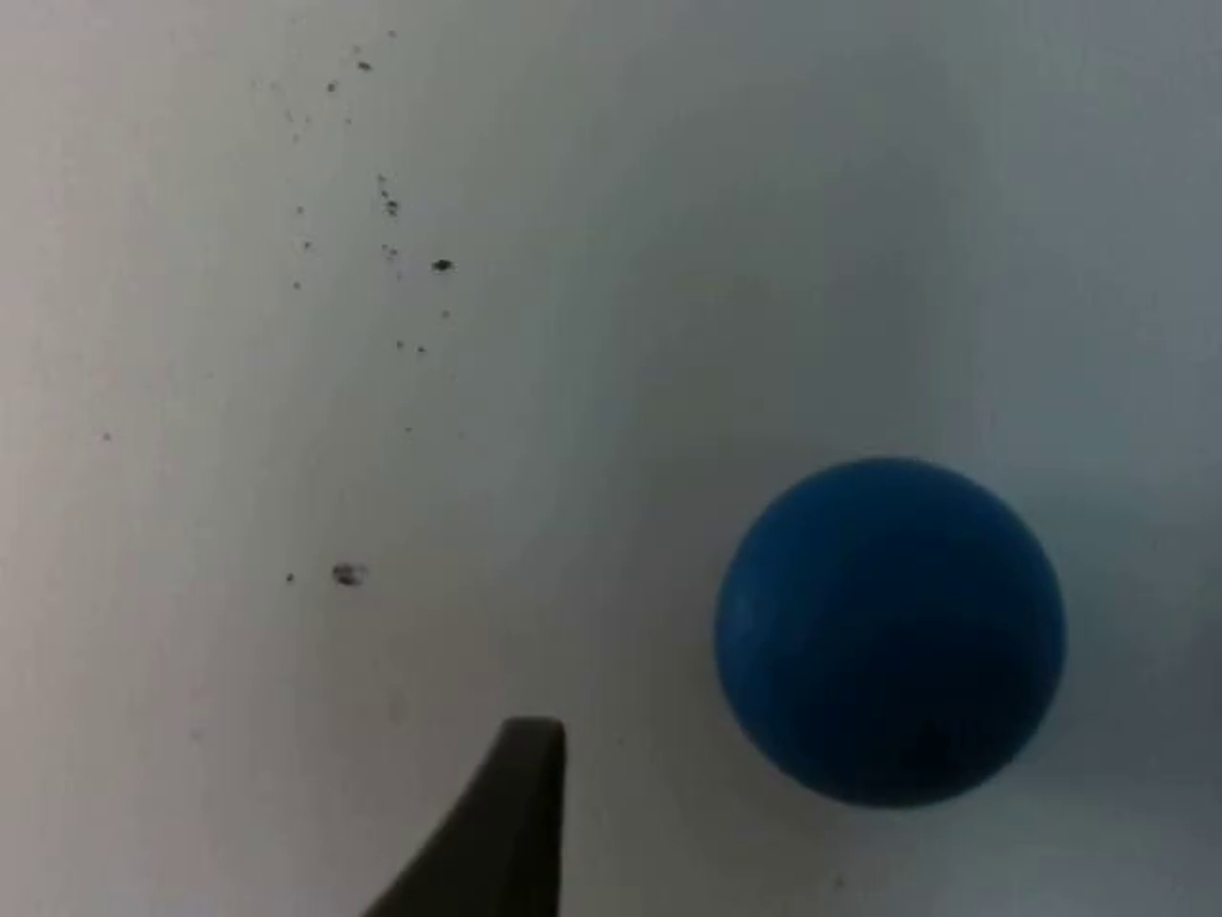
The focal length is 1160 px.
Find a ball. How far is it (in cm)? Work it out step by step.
Position in the image: (890, 625)
Edge pixels: (766, 509), (1013, 756)
Apparent size = sqrt((1013 - 766)^2 + (756 - 509)^2) = 349 px
Actual size ≈ 4.2 cm
Distance = focal length * actual size / apparent size = 1160 * 4.2 / 349 = 14.0 cm
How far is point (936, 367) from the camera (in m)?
0.174
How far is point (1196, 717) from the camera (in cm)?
17.1
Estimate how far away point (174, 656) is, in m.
0.182
